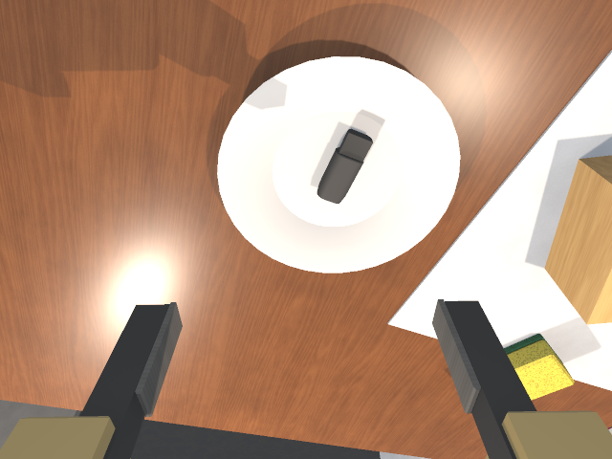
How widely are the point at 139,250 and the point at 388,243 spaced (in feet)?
0.617

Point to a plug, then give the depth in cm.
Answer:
(344, 166), 23.8 cm

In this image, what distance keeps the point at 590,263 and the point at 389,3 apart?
0.204 m

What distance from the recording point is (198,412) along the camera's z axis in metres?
0.434

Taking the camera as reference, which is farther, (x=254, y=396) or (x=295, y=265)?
(x=254, y=396)

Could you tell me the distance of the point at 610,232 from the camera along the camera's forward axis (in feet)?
0.758

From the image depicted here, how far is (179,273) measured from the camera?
31.3 cm

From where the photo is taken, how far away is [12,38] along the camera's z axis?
211 millimetres

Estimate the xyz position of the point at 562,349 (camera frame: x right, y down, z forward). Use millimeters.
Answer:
(243, 114, 369)

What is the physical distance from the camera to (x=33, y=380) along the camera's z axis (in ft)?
1.301

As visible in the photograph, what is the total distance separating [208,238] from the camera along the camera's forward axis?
0.292 metres

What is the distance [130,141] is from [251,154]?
0.258 ft

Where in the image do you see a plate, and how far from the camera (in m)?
[301, 146], 0.245 m

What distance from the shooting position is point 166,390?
1.341ft

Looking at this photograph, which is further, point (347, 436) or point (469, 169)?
point (347, 436)

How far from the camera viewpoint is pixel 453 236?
0.958ft

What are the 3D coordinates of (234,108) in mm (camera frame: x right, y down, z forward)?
(-43, -73, 234)

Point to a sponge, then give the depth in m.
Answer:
(538, 366), 0.343 m

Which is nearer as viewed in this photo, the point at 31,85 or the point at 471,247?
the point at 31,85

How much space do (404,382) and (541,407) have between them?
0.550 feet
